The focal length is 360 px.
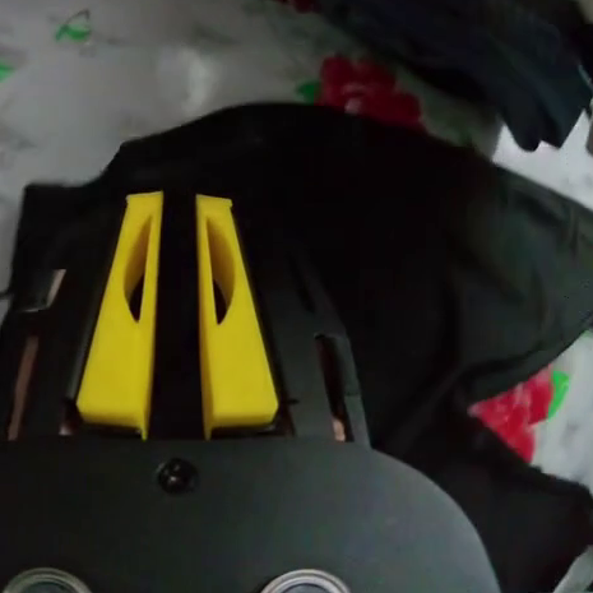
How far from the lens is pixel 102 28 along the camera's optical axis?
244mm

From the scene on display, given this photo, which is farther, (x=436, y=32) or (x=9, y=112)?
(x=436, y=32)

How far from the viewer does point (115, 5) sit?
0.820 feet

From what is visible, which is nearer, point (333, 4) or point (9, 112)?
point (9, 112)

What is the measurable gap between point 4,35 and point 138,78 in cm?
16.0

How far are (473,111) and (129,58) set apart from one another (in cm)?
44.2

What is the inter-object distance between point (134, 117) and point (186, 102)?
51 millimetres

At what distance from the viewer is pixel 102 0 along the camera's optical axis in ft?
0.80

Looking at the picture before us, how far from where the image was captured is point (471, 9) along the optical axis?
9.73 inches

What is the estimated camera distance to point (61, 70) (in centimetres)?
22.8

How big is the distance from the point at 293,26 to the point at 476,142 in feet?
0.90

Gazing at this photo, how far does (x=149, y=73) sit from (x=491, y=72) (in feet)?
1.14

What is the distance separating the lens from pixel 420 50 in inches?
12.79

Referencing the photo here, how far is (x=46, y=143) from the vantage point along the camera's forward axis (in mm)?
223

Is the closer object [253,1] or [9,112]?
[9,112]

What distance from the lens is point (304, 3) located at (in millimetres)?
342

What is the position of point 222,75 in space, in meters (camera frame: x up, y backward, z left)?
(0.207, -0.291, 0.063)

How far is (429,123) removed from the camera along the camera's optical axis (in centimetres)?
38.8

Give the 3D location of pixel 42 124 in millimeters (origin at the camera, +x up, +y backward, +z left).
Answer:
(137, -222, 209)

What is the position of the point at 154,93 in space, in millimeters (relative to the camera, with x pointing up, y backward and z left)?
(178, -263, 121)

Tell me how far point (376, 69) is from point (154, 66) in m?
0.26
